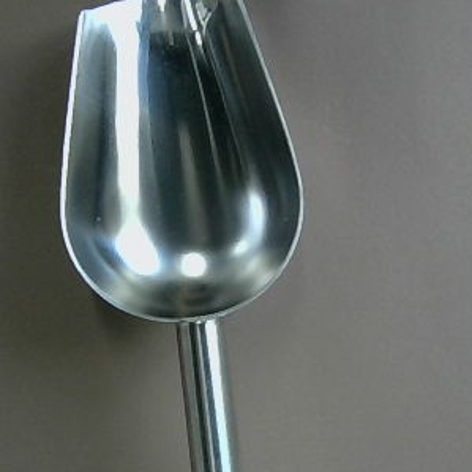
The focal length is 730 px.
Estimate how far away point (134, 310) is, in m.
0.284
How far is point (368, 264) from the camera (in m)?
0.335
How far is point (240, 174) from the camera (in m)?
0.306
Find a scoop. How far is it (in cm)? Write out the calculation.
Position in the image: (182, 210)
Endpoints: (82, 277), (277, 277)
Size in the image = 277 − 82 = 195 px
Real size ≈ 7.6 cm
Depth = focal length × real size / size in the image = 730 × 7.6 / 195 = 28.5 cm
